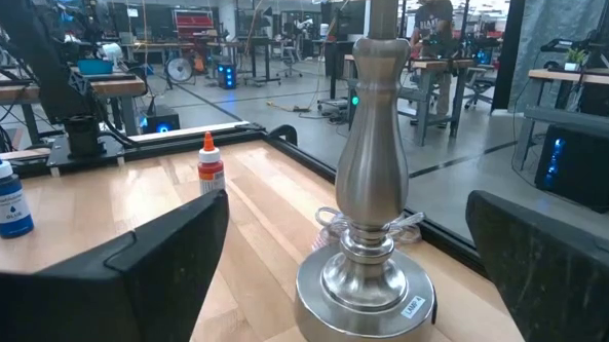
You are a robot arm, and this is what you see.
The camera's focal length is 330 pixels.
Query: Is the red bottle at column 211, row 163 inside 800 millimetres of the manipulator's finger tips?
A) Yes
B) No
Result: A) Yes
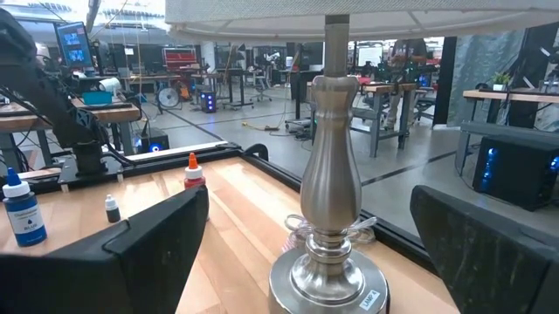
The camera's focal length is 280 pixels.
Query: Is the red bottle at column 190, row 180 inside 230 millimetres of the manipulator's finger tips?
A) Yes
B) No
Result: B) No
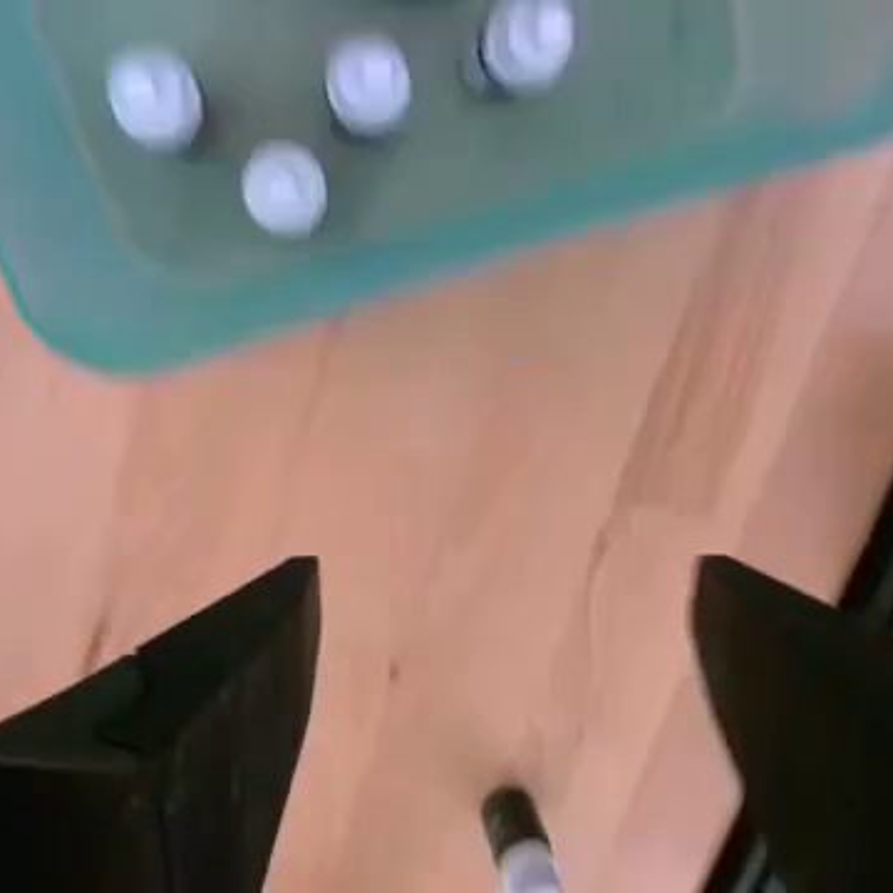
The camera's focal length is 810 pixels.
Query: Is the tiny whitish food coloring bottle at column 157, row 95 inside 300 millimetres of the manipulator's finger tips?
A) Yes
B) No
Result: A) Yes
